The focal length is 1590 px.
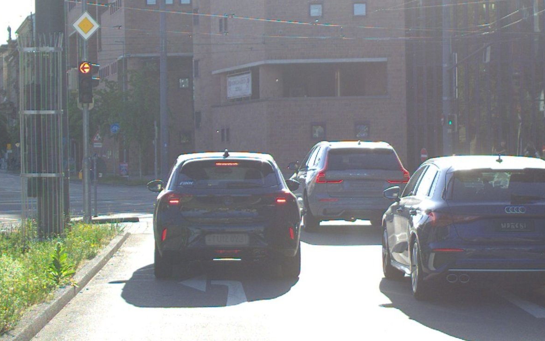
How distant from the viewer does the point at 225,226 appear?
17984 mm

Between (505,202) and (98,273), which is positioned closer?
(505,202)

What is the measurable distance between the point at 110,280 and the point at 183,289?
4.77 feet

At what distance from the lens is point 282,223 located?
59.2 feet

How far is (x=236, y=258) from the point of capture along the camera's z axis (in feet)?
60.5

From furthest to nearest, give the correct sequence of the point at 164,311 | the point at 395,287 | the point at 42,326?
the point at 395,287 → the point at 164,311 → the point at 42,326

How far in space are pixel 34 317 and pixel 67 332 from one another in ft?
1.07

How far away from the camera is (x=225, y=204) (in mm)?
17976

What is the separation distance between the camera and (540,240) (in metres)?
14.8

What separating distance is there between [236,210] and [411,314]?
3881 mm

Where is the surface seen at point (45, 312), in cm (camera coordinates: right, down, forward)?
(-193, 119, 1353)

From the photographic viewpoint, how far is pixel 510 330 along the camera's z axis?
13.2 meters

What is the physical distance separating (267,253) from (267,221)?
0.37 metres

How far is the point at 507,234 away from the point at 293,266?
411 centimetres

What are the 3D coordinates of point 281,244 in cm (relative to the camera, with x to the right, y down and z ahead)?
(11, 83, 1787)

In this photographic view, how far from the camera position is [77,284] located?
16101 mm

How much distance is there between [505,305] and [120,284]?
443 cm

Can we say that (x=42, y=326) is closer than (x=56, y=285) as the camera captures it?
Yes

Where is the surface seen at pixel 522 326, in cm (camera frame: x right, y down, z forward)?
(213, 132, 1354)

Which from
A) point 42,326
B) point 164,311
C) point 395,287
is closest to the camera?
point 42,326

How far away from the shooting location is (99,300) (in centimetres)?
1558

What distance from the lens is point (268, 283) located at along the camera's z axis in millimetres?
17571
